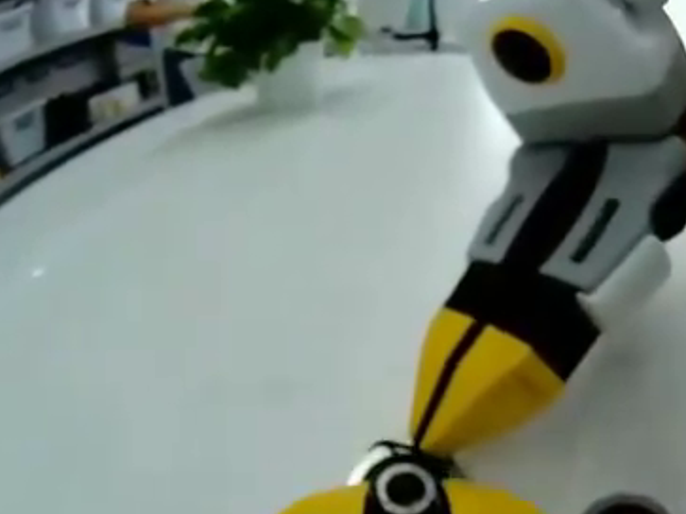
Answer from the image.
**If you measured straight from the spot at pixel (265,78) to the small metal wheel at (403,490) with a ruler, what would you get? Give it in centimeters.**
I get 74.6 cm.

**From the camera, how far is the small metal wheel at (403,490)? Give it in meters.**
Looks like 0.114 m.

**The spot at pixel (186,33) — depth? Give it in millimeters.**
Around 628 mm.

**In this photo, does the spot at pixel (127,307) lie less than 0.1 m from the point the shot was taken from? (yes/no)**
No

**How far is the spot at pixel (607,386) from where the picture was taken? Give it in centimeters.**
Estimated at 15.0 cm.

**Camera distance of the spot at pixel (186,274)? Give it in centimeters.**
28.3 cm or so.

